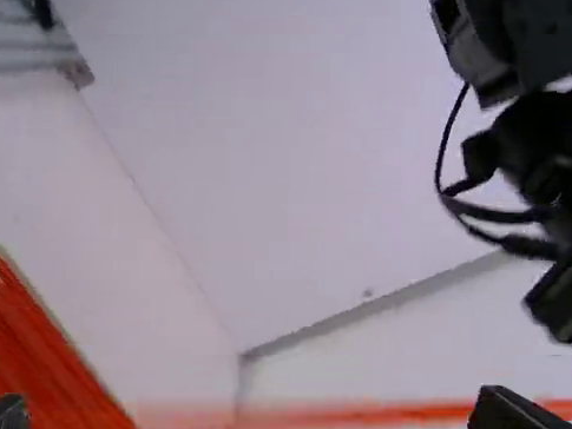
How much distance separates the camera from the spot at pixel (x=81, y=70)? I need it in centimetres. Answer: Approx. 78.6 cm.
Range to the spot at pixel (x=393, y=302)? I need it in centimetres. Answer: Approx. 95.6 cm.
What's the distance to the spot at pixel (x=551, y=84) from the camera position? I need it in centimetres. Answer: Approx. 25.4 cm.
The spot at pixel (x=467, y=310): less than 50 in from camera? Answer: Yes.
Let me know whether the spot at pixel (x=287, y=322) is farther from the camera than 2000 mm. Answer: No.
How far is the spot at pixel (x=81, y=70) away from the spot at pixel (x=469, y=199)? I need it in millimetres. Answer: Approx. 729 mm.
